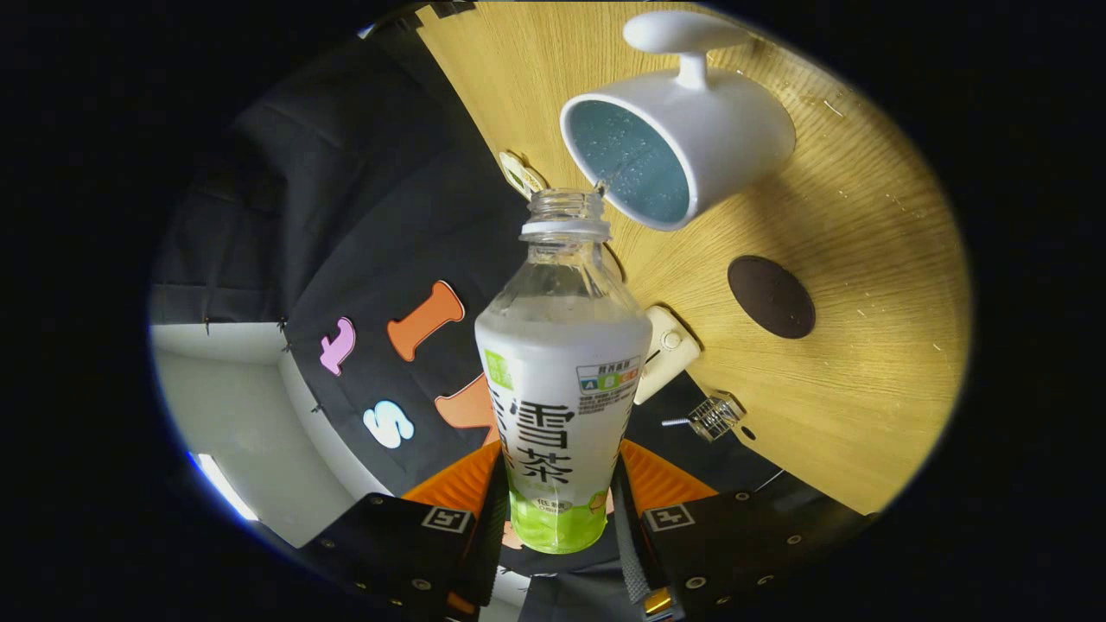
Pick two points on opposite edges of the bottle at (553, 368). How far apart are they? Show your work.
Actual size ≈ 5.2 cm
Opposite edges: (478, 350), (635, 388)
Apparent size = sqrt((635 - 478)^2 + (388 - 350)^2) = 162 px
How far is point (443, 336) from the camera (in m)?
0.846
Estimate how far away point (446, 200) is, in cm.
87.5
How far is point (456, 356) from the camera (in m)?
0.834
